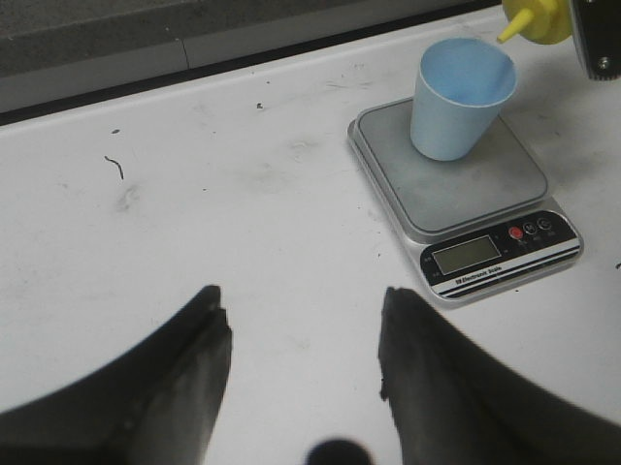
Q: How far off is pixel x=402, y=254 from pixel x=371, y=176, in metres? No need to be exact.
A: 0.08 m
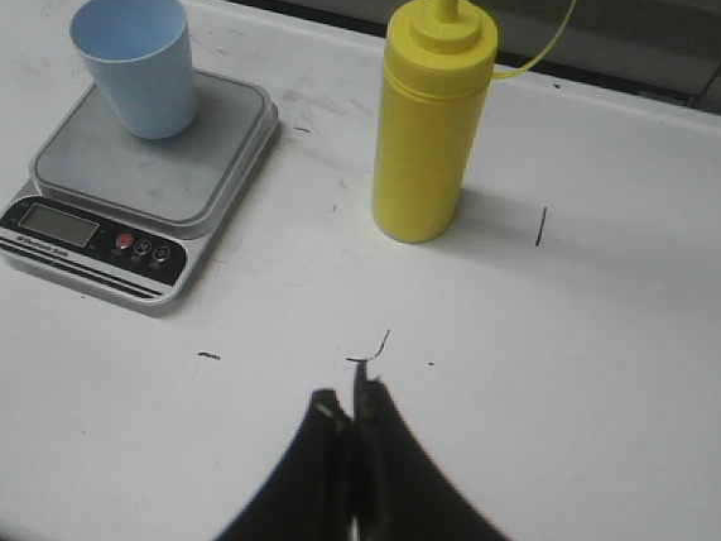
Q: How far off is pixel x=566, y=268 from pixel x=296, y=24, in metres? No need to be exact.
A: 0.34 m
